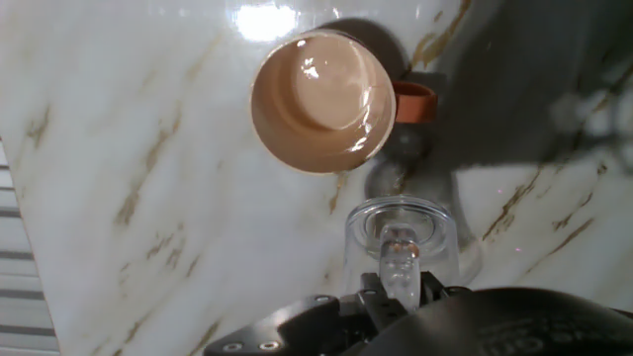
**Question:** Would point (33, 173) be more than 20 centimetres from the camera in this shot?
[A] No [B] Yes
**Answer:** B

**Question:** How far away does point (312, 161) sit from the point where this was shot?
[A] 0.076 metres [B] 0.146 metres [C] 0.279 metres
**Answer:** C

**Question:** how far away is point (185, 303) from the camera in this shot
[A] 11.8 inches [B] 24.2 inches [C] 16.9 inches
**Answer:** C

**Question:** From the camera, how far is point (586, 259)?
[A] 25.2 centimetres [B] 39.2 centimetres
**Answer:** B

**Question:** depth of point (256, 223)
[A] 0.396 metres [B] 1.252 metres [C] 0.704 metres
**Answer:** A

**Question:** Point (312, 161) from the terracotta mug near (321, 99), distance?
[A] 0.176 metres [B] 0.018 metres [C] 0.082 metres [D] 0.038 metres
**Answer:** C

